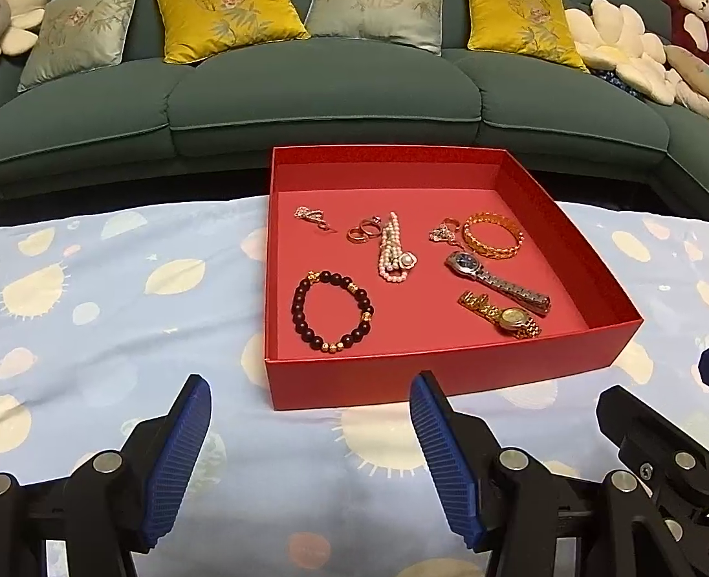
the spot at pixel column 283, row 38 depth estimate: 0.966 metres
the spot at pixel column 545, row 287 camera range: 0.303 metres
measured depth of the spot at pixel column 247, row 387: 0.223 metres
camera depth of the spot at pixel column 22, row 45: 0.799 metres
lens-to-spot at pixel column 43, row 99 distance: 0.733 metres
